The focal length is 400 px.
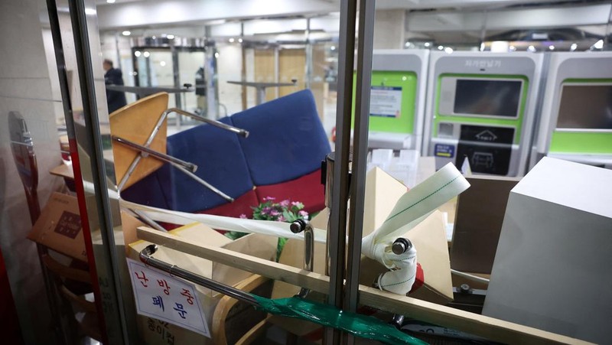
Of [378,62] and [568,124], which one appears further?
[378,62]

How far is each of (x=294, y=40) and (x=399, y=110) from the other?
150 inches

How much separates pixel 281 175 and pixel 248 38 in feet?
16.8

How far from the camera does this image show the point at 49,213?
157 centimetres

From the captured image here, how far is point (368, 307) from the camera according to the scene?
34.9 inches

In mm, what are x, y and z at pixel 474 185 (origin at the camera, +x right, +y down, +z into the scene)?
(467, 36, 1101)

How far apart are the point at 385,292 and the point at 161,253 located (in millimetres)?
710

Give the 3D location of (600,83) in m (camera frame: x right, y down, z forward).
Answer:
(1.73, -0.52, 2.33)

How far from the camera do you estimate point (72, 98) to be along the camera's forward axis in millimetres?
1107

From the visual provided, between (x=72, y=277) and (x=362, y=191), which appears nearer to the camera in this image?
(x=362, y=191)

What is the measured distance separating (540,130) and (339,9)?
2.27m

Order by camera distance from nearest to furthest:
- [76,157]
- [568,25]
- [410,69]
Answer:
[76,157] → [410,69] → [568,25]

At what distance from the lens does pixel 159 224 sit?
5.06 ft

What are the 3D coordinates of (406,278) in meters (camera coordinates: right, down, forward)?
(0.20, 0.21, 0.80)

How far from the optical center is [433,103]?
114 inches

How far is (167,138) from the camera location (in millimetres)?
1991

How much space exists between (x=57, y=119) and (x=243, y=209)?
920mm

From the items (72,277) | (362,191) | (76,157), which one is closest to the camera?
(362,191)

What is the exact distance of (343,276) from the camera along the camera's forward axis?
848 mm

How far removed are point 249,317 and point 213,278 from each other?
174mm

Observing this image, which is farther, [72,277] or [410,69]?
[410,69]

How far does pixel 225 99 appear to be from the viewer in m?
7.03

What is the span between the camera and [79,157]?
1.17 metres
